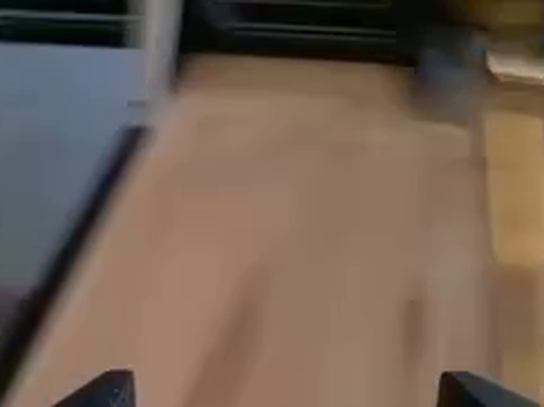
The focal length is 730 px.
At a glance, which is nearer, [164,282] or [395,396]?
[395,396]

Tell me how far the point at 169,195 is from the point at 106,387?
43.3cm

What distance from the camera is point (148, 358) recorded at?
0.420 metres

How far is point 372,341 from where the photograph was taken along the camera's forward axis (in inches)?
16.54

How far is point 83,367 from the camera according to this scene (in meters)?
0.418

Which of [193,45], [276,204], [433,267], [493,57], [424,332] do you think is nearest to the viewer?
[493,57]

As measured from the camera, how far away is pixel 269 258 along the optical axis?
0.473m

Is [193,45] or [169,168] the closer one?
[169,168]

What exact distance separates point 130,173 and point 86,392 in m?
0.462

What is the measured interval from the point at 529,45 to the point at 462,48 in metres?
0.013

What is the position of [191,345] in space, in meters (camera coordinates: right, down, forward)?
(-0.048, 0.085, 0.425)

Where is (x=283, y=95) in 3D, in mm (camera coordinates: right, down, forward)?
(8, -87, 603)

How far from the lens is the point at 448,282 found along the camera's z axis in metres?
0.449

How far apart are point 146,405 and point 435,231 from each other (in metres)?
0.218

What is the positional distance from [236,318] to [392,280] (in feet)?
0.329

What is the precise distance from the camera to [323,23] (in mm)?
663

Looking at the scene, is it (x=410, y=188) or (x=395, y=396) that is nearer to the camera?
(x=395, y=396)

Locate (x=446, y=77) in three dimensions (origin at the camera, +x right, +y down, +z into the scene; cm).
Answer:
(3.7, -2.7, 16.2)

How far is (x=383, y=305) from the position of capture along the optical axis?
439 mm

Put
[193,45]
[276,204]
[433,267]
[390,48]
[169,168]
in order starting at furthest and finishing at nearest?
[193,45]
[390,48]
[169,168]
[276,204]
[433,267]

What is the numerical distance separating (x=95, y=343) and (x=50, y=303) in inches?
1.91

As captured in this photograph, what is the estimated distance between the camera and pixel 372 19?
0.653 meters

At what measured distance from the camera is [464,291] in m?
0.442
